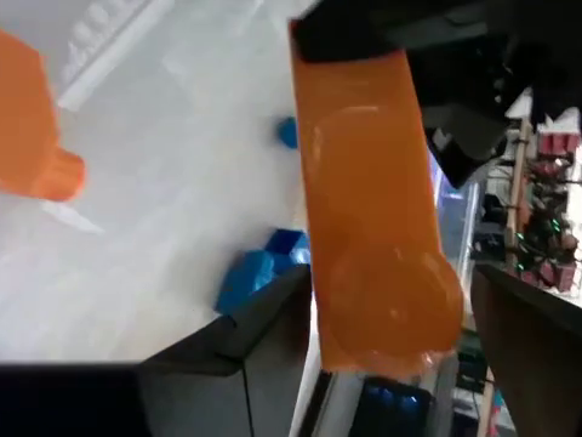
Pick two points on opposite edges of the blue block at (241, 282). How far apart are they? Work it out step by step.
Physical size ~ 6.3 cm
Edge pixels: (216, 309), (270, 254)
Size in pixels = sqrt((270 - 216)**2 + (309 - 254)**2) = 77 px
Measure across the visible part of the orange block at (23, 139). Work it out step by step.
Physical size ~ 6.5 cm
Edge pixels: (23, 43), (23, 194)
Size in pixels = 194 - 43 = 151 px
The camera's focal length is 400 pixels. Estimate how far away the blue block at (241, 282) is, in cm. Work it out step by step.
Depth = focal length * physical size / size in pixels = 400 * 6.3 / 77 = 32.7 cm
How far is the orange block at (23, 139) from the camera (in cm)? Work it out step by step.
Depth = focal length * physical size / size in pixels = 400 * 6.5 / 151 = 17.2 cm
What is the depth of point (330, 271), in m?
0.097
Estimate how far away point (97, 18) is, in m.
0.224
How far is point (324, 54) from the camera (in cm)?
10.6
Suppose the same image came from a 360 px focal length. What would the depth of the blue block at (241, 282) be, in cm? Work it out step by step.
Depth = focal length * physical size / size in pixels = 360 * 6.3 / 77 = 29.5 cm
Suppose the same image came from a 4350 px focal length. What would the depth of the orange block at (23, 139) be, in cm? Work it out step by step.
Depth = focal length * physical size / size in pixels = 4350 * 6.5 / 151 = 187.3 cm
